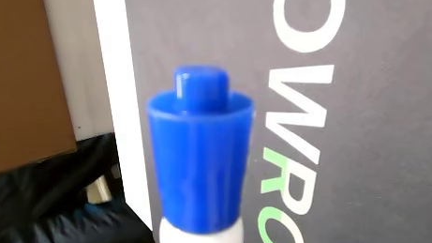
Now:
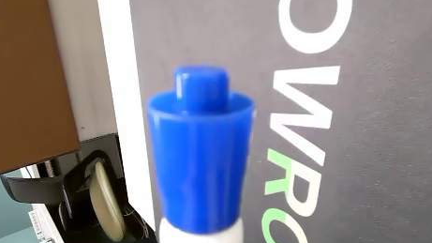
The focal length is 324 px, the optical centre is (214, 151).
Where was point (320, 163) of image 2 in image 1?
[315, 162]
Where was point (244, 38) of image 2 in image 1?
[239, 38]
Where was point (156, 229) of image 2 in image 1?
[154, 229]
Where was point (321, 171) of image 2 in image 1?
[316, 169]
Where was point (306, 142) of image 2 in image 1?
[301, 140]
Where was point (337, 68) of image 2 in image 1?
[331, 66]
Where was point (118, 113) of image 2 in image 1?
[114, 112]
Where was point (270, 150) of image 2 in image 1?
[266, 149]
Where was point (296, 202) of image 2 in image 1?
[292, 200]
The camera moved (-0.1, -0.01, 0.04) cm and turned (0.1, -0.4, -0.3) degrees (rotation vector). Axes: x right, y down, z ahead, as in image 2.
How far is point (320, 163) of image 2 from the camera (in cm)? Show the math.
In image 1: (315, 162)
Lens distortion: small
Without the rotation = (315, 162) rotated by (-0.1, 0.4, 0.3) degrees = (317, 163)
Parallax in x = 317 - 320 = -3 px, too small to triangulate
Estimated depth ≈ 16.9 cm
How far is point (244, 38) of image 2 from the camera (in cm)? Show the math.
In image 1: (239, 38)
Lens distortion: small
Without the rotation = (239, 38) rotated by (-0.1, 0.4, 0.3) degrees = (242, 39)
Parallax in x = 242 - 244 = -2 px, too small to triangulate
Estimated depth ≈ 18.9 cm
